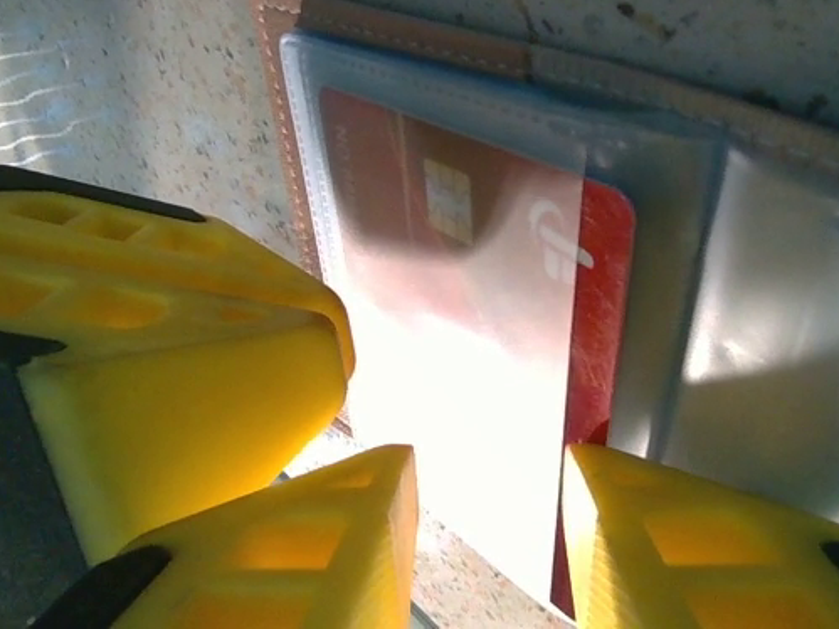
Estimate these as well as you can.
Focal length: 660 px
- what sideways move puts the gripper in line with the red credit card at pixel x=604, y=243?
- right by 1.3 cm
